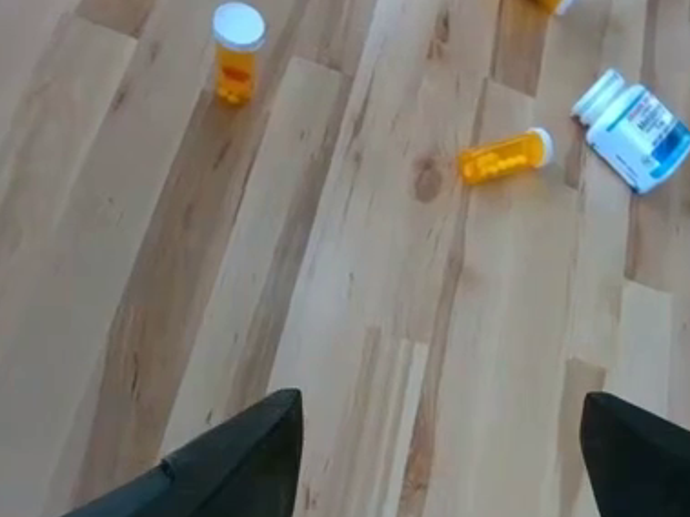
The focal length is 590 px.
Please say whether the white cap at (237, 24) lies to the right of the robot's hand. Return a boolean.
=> False
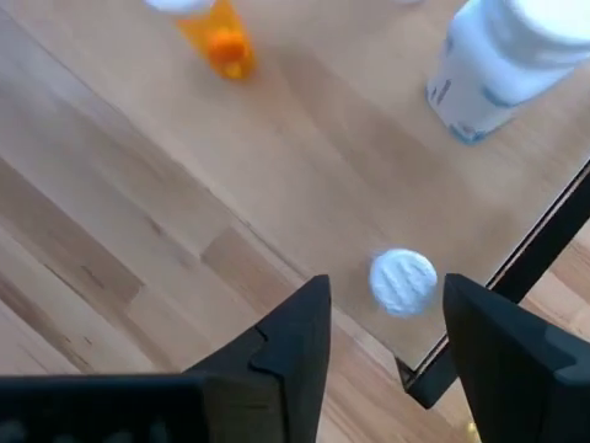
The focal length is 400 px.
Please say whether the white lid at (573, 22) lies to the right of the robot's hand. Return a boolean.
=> True
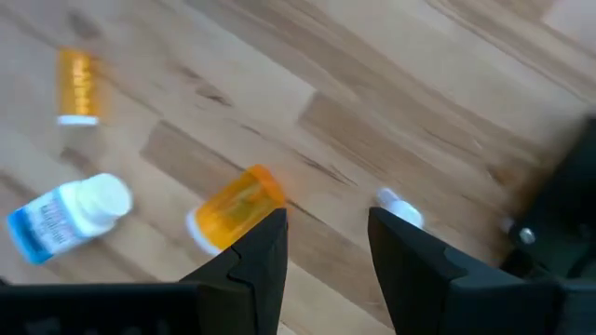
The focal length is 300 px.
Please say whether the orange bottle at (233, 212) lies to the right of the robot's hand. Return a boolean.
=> False
